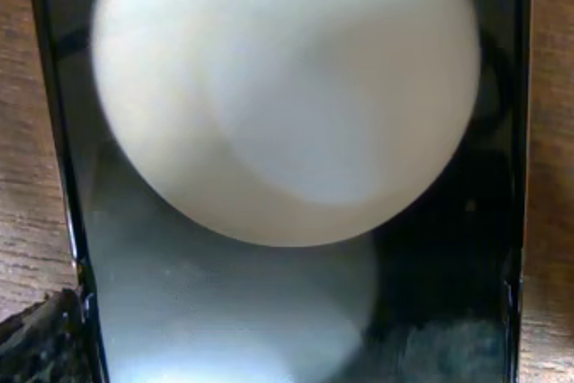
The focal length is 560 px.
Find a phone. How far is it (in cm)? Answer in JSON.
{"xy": [361, 325], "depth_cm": 9.0}
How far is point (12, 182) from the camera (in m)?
0.096
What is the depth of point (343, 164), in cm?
8.3
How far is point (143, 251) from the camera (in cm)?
8.6
